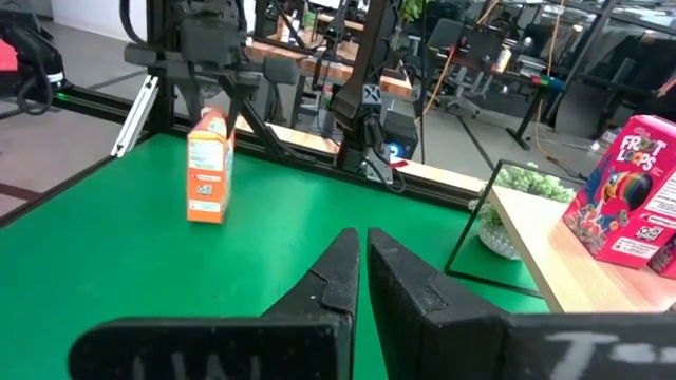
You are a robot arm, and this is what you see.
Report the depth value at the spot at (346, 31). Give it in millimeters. 1762 millimeters, roughly.
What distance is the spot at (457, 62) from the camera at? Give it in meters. Somewhere near 3.704 meters.
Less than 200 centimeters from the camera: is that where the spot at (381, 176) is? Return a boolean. true
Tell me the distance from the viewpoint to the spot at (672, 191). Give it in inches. Maybe 10.8 inches.
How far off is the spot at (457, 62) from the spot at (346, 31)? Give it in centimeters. Roughly 238.3 centimeters.
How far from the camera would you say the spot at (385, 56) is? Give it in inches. Maybe 21.7 inches.
